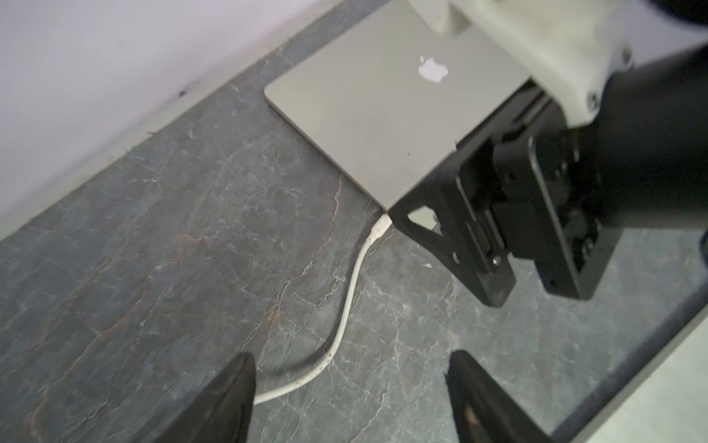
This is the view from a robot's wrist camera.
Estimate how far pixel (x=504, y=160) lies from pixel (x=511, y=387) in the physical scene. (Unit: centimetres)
19.4 cm
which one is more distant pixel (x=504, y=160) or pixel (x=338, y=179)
pixel (x=338, y=179)
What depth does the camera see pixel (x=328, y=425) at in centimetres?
19.1 cm
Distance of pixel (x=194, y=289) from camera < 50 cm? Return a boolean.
true
